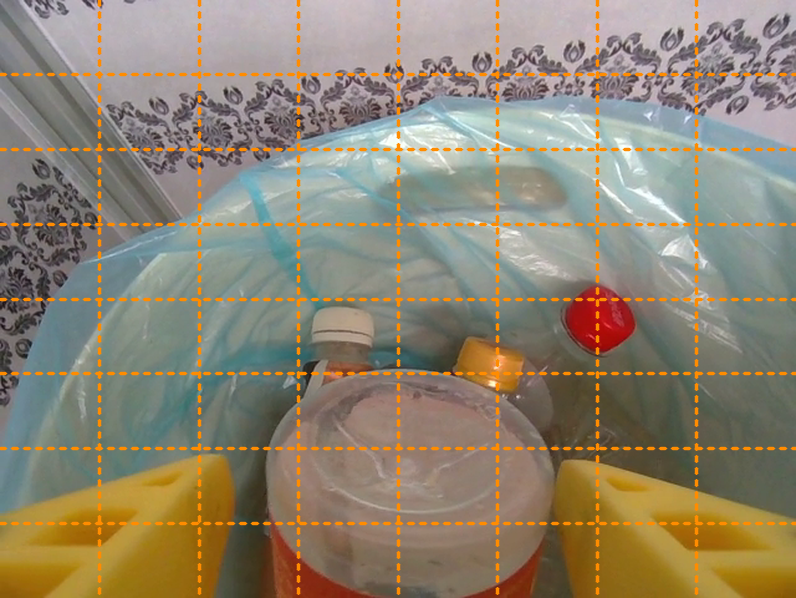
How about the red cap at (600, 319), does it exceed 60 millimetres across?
no
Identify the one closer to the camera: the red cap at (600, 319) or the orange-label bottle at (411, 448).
the orange-label bottle
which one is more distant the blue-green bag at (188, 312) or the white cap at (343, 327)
the white cap
